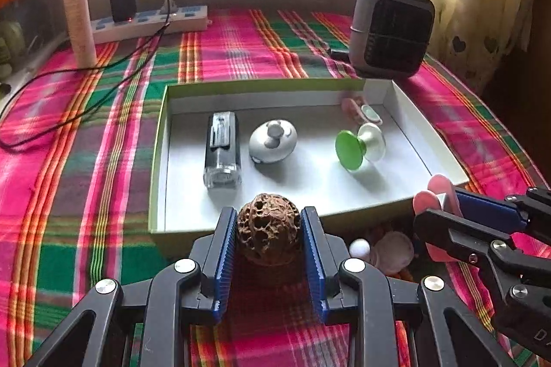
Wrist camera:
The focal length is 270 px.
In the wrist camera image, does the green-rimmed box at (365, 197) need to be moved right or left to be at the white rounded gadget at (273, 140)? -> Left
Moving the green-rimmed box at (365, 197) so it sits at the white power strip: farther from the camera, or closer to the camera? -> Farther
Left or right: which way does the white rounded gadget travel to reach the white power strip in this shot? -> Left
